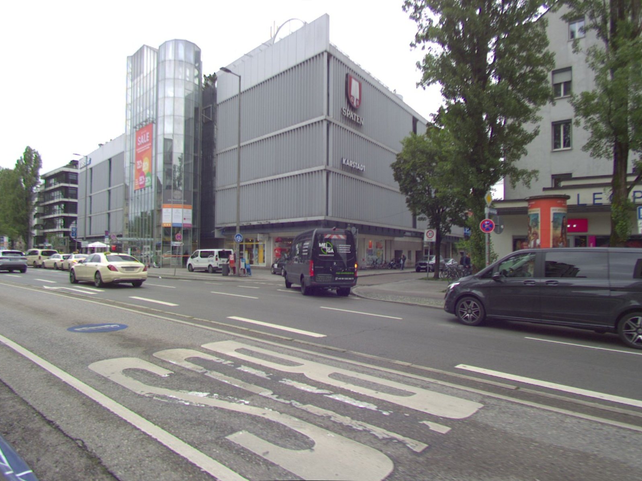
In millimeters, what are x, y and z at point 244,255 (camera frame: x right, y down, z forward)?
(-8256, 1526, 42712)

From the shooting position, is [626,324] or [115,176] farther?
[115,176]

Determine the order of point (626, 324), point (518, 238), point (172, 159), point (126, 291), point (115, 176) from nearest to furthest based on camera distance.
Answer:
1. point (626, 324)
2. point (126, 291)
3. point (518, 238)
4. point (172, 159)
5. point (115, 176)

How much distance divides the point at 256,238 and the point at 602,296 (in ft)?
116

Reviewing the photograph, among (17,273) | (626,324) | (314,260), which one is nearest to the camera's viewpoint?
(626,324)

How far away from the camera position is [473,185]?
16.8 meters

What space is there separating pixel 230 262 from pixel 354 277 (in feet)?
52.7

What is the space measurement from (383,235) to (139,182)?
28140 millimetres

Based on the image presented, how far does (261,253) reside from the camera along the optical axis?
42021 mm

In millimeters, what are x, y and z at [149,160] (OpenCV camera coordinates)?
(-18904, -8509, 43326)

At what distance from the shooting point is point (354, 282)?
15.2 meters

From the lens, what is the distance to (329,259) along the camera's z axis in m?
15.0

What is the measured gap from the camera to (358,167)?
36070 mm

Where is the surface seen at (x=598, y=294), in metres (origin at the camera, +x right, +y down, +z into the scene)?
(5.39, 1.01, 7.97)

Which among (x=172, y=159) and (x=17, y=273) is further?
(x=172, y=159)

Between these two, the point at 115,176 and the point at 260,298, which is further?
the point at 115,176

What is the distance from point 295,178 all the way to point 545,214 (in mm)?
21901

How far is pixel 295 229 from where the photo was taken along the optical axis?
3535 centimetres

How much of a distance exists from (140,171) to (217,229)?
11.4 m

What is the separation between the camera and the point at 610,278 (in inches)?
311

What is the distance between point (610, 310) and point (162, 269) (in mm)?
39309

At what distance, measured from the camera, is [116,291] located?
57.1 feet

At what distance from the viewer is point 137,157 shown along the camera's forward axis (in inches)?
1795
